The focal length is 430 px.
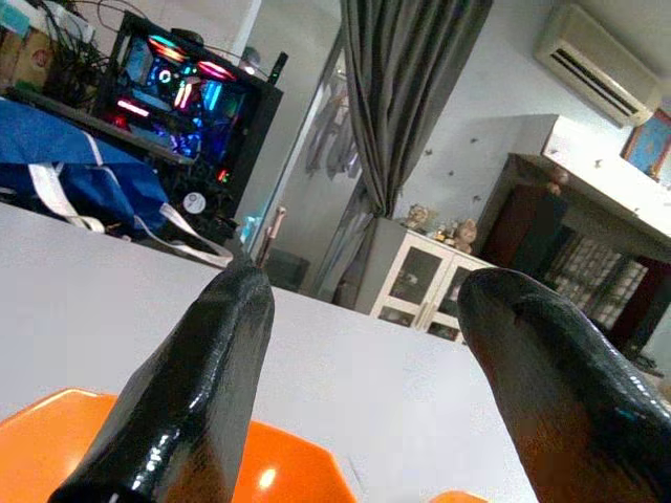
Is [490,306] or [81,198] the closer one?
[490,306]

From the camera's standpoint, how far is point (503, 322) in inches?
3.27

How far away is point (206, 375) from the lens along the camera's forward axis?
60 millimetres

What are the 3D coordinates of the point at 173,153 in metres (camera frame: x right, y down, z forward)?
(-0.365, -0.221, 0.940)

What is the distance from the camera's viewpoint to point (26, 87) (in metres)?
0.920

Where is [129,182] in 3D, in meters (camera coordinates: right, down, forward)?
(-0.379, -0.127, 0.769)

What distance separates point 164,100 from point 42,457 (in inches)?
42.79

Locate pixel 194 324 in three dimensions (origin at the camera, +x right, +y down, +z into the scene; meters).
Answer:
(-0.024, 0.012, 0.070)

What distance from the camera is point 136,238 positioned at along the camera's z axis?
2.425 feet

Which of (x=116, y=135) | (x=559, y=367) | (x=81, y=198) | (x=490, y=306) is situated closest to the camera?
(x=559, y=367)

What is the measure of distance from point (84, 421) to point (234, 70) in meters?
1.023

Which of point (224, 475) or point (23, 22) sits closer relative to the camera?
point (224, 475)

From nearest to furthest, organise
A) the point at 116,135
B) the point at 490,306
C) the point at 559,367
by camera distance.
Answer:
1. the point at 559,367
2. the point at 490,306
3. the point at 116,135

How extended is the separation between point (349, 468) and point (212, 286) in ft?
1.004

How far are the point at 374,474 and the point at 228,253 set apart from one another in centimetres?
54.6

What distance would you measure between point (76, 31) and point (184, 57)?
0.256 metres

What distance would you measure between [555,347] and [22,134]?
794 mm

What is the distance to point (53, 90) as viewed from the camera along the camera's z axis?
3.339 feet

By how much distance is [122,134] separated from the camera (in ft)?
2.960

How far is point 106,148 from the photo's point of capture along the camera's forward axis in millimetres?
720

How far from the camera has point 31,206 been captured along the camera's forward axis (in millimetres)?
659

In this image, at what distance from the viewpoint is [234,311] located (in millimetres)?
74

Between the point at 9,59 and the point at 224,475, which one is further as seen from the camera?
the point at 9,59
